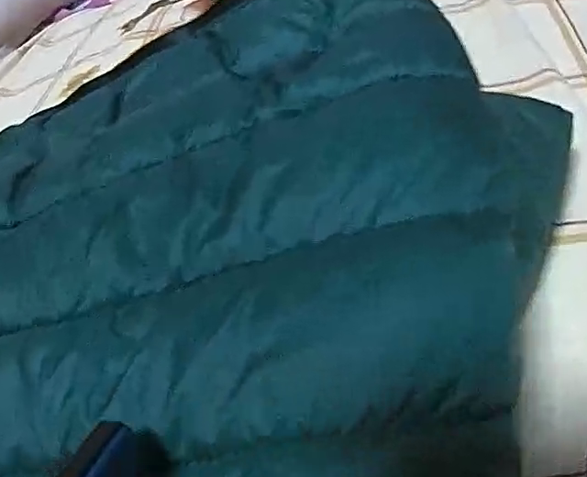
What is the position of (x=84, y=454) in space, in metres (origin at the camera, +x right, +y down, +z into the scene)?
(-0.041, 0.040, 0.097)

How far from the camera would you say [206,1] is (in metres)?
0.474

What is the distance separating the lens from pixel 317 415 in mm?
110

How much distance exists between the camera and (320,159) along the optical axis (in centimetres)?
14.0

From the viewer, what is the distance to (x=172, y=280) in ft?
0.453

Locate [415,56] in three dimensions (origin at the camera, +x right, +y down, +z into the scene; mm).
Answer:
(35, -55, 159)

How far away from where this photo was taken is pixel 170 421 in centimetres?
11.7

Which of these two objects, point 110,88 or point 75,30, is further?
point 75,30

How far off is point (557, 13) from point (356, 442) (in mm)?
291

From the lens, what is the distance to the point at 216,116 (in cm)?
17.0

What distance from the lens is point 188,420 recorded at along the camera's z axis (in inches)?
4.58

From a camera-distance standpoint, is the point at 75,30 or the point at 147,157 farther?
the point at 75,30

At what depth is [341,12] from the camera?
18.5 cm

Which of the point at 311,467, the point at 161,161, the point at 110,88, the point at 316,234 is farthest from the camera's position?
the point at 110,88

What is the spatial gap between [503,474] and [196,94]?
148mm

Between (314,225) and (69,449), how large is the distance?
0.082m

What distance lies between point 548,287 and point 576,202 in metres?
0.042

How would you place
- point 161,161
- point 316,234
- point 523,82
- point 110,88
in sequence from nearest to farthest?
point 316,234, point 161,161, point 110,88, point 523,82

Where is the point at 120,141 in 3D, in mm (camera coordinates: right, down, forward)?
(-59, -33, 183)

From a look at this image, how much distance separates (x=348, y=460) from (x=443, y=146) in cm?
7.9

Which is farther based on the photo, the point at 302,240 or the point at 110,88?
the point at 110,88

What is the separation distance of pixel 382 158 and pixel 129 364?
7.8cm

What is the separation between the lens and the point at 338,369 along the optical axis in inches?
4.39
